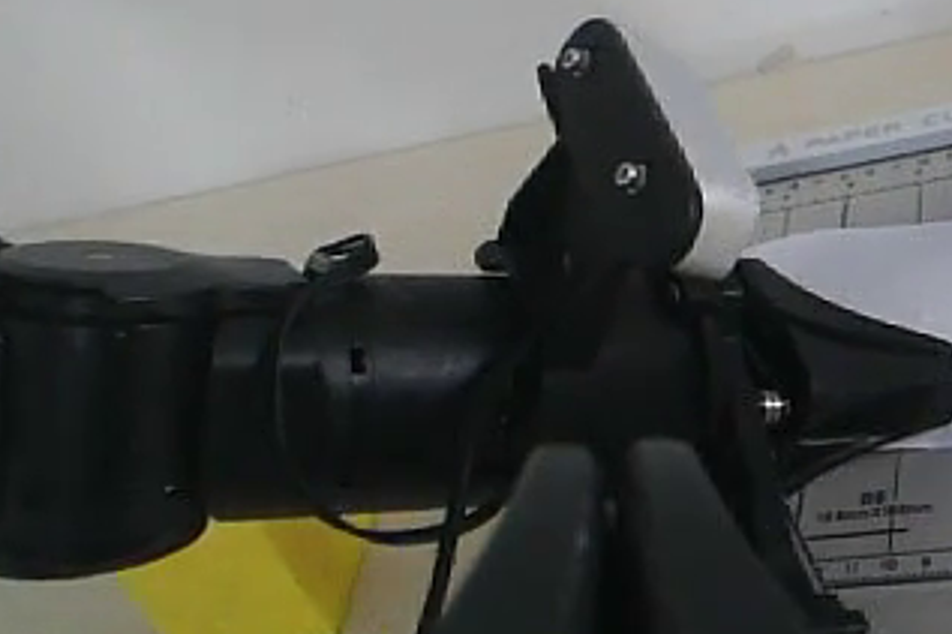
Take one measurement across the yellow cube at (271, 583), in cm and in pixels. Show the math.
Actual size ≈ 7.1 cm
Edge pixels: (142, 608), (355, 568)
Apparent size = sqrt((355 - 142)^2 + (608 - 568)^2) = 217 px
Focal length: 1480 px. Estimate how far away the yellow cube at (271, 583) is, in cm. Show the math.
Depth = focal length * actual size / apparent size = 1480 * 7.1 / 217 = 48.4 cm
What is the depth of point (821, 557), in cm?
39.8
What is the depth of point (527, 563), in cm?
9.5
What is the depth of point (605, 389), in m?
0.33
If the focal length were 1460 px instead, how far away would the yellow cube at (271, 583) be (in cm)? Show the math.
Depth = focal length * actual size / apparent size = 1460 * 7.1 / 217 = 47.8 cm
